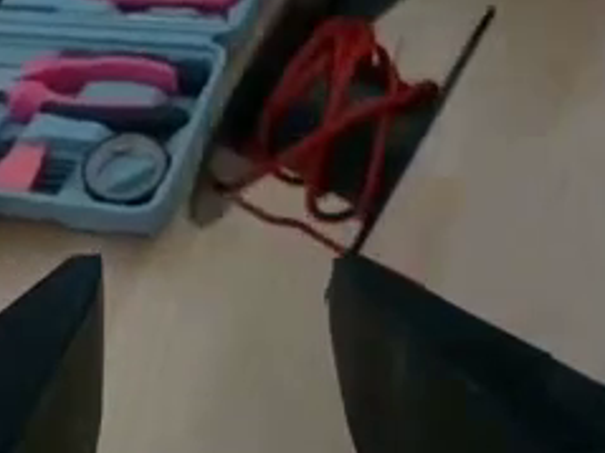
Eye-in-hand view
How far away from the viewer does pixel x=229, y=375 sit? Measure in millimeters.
Approximately 333 mm
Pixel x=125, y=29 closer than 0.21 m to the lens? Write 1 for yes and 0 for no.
0
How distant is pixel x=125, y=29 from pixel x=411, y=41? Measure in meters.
Approximately 0.158 m
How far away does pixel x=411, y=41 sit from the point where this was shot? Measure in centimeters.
Approximately 45.6 cm
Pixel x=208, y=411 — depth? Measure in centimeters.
Approximately 32.4 cm
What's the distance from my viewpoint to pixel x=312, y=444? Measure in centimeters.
Approximately 31.3 cm
